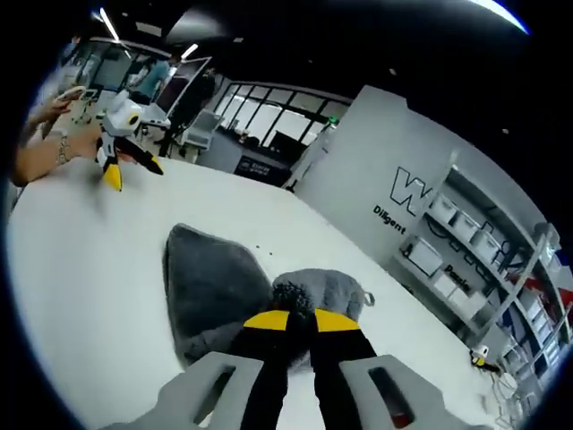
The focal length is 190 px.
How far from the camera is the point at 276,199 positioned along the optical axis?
849 mm

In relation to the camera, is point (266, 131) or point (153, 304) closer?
point (153, 304)

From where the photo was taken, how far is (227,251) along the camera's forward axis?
0.977 ft

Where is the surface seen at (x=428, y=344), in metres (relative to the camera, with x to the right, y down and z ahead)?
(0.421, 0.388, 0.403)

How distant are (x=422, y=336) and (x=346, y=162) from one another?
8.208ft

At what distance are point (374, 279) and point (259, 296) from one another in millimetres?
538

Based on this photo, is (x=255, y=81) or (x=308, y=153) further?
(x=255, y=81)

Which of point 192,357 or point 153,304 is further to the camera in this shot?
point 153,304

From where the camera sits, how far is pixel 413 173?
2.150 meters

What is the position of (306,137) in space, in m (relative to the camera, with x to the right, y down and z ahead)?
(0.202, -1.802, 3.683)

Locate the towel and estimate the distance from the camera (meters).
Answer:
[215,288], 0.221 meters

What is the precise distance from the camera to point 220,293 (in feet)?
0.721

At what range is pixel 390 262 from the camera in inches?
86.79

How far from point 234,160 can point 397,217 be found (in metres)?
2.202

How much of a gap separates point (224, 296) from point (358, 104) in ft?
10.076

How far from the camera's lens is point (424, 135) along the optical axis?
1.999m

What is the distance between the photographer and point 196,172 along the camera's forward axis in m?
0.597

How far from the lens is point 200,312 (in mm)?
180
